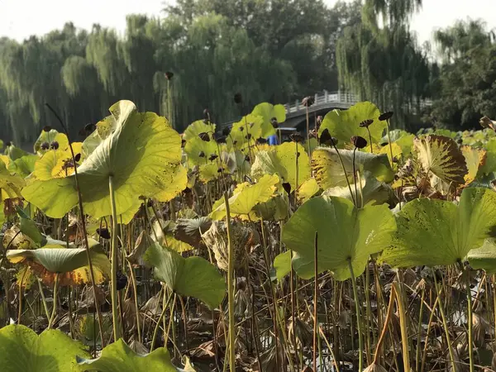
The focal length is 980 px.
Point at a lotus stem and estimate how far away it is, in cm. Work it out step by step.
Position in the image: (82, 225)
Edges: (47, 103), (104, 344)
Span in pixels = √((104 - 47)² + (344 - 103)²) = 248 px
Actual span ≈ 88.5 cm
Depth = focal length · actual span / span in pixels = 980 · 88.5 / 248 = 349.7 cm
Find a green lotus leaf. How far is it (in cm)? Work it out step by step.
Position in the image: (120, 162)
Edges: (42, 210), (176, 132)
Span in pixels = √((176 - 42)² + (210 - 132)²) = 155 px
Actual span ≈ 58.6 cm
Depth = focal length · actual span / span in pixels = 980 · 58.6 / 155 = 370.5 cm
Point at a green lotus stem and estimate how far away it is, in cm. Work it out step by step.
Position in the image: (113, 261)
Edges: (112, 177), (115, 341)
Span in pixels = √((115 - 112)² + (341 - 177)²) = 164 px
Actual span ≈ 57.3 cm
Depth = focal length · actual span / span in pixels = 980 · 57.3 / 164 = 342.4 cm
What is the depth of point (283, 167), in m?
5.504
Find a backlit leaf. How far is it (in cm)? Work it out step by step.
Position in the image: (336, 236)
Edges: (284, 243), (395, 226)
Span in pixels = √((395 - 284)² + (243 - 226)²) = 112 px
Actual span ≈ 41.0 cm
Depth = focal length · actual span / span in pixels = 980 · 41.0 / 112 = 358.8 cm
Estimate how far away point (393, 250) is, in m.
3.557
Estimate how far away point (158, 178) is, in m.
3.789
